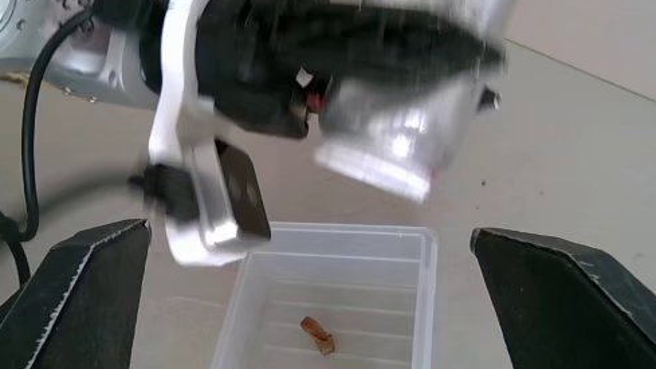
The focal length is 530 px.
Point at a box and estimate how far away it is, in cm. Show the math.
Position in the image: (361, 278)
Opposite edges: (227, 315), (430, 344)
Apparent size = sqrt((430 - 227)^2 + (344 - 315)^2) = 205 px
True size ≈ 11.1 cm
Depth = focal length * true size / apparent size = 530 * 11.1 / 205 = 28.7 cm
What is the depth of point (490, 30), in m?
0.179
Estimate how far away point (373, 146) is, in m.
0.187
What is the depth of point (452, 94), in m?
0.179
